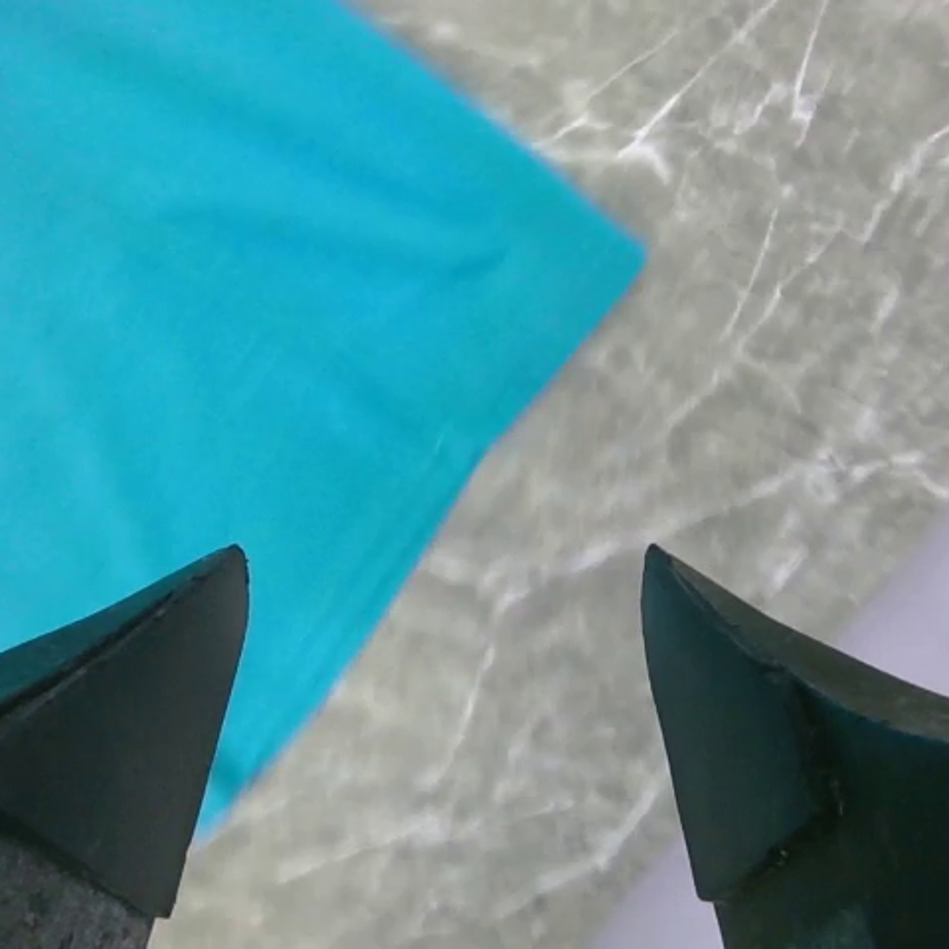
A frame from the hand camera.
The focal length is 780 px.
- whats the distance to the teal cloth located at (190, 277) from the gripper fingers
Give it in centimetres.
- 18.3 centimetres
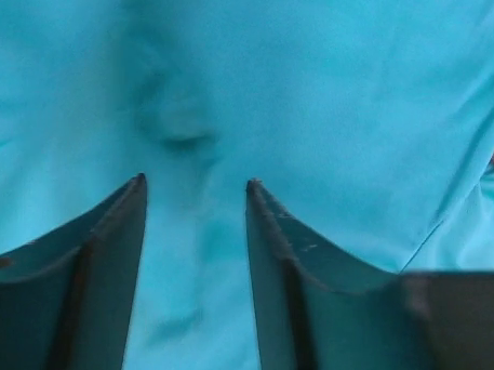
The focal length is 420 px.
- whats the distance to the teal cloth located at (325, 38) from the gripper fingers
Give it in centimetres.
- 9.7 centimetres
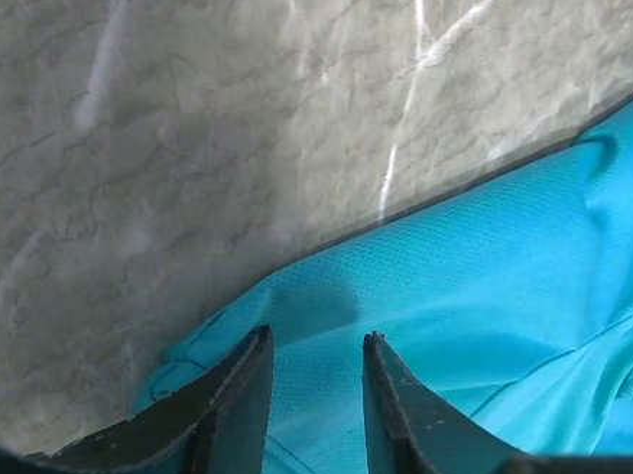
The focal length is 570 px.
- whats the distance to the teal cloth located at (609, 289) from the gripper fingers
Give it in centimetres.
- 14.4 centimetres
